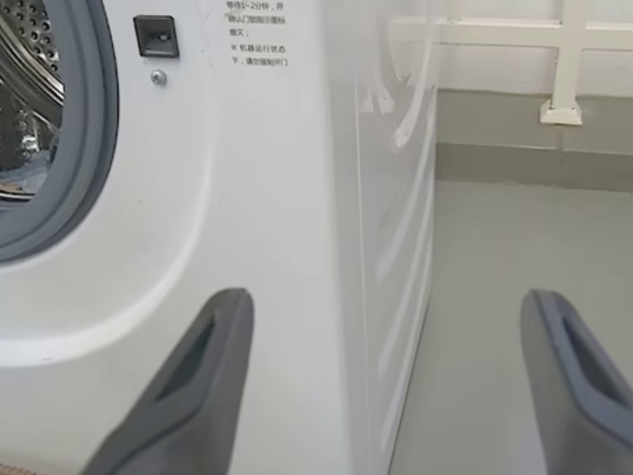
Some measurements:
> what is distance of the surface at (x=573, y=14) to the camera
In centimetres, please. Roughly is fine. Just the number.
97
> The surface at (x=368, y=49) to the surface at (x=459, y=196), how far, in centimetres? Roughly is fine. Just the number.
69
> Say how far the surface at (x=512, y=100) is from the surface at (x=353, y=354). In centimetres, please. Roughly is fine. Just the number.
86
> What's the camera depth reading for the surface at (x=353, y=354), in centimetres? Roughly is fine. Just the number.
43
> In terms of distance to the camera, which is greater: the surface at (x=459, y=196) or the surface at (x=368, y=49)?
surface at (x=459, y=196)
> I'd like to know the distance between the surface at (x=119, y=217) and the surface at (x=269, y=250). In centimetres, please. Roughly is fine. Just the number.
10
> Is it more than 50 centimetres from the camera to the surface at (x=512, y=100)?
yes
